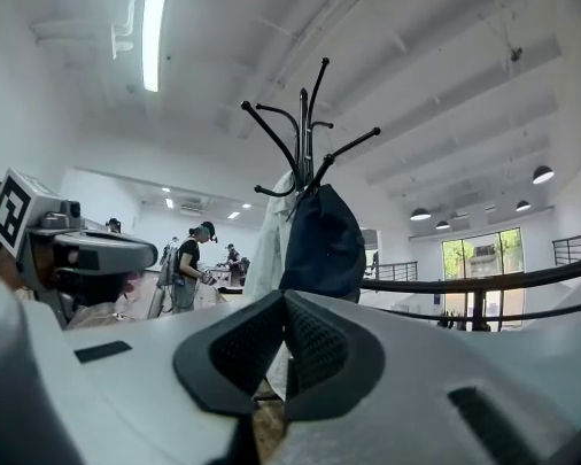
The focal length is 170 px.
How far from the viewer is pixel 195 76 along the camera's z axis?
168.2 centimetres

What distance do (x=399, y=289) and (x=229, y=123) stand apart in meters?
3.51

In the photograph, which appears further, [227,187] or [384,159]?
[384,159]

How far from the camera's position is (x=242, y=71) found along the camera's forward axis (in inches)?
67.95

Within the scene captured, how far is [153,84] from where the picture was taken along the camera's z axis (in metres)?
1.21

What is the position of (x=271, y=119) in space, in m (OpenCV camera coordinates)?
(-0.340, -2.065, 2.775)

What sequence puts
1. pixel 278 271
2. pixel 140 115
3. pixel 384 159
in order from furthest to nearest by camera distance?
1. pixel 384 159
2. pixel 140 115
3. pixel 278 271

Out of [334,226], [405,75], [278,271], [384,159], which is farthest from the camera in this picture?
[384,159]

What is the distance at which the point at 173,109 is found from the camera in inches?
87.45

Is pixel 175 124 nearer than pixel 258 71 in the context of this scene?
No

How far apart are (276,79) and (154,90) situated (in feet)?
5.25

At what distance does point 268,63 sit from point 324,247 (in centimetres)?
257.7

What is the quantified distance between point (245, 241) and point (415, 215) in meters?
4.85

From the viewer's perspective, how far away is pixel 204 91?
1.98 meters

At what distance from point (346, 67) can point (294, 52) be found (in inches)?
32.91

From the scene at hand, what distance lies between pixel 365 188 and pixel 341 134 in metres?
2.16

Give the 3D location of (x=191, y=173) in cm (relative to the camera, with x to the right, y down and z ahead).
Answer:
(-178.4, -101.3, 271.3)

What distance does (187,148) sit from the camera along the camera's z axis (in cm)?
266.0

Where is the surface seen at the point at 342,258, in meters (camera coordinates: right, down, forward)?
(0.086, 0.045, 0.285)

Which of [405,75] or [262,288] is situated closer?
[262,288]

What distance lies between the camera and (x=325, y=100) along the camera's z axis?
2.42 meters

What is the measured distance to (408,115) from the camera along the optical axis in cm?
244.5

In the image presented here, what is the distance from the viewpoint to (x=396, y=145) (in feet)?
10.58
